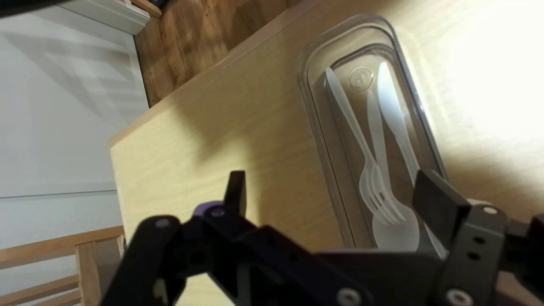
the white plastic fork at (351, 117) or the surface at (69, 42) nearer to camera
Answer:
white plastic fork at (351, 117)
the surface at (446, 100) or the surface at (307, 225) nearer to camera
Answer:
surface at (446, 100)
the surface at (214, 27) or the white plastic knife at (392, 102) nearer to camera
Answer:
white plastic knife at (392, 102)
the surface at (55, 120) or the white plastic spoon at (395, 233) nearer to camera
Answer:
white plastic spoon at (395, 233)
